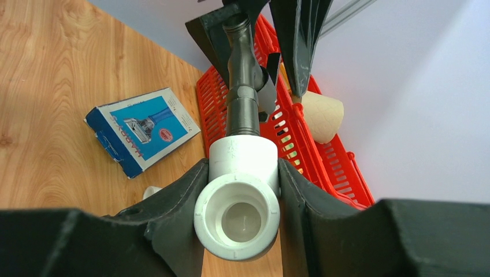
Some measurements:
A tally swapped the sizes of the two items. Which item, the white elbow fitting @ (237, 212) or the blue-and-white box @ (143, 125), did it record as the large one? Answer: the white elbow fitting
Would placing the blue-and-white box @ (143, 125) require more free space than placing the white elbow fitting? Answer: yes
